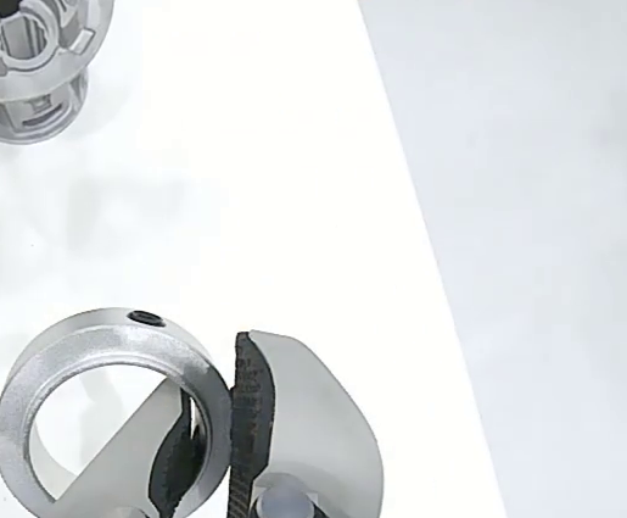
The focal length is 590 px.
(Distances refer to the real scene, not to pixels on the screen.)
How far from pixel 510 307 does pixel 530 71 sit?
1.264 ft

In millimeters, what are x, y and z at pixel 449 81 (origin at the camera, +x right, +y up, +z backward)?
(200, 270, -992)

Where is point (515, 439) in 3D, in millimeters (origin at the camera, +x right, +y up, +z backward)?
(315, -287, -938)

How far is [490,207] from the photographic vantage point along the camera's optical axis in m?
0.986

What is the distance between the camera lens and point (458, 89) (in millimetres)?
993

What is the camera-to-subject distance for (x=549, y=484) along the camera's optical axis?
0.948 metres

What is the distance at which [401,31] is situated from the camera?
970 millimetres

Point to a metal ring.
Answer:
[17,424]

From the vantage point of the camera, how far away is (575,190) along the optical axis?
104.9cm

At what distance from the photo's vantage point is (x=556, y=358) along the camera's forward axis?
0.986 metres

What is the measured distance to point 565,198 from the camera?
103.7 centimetres

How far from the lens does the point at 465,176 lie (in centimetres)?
97.8
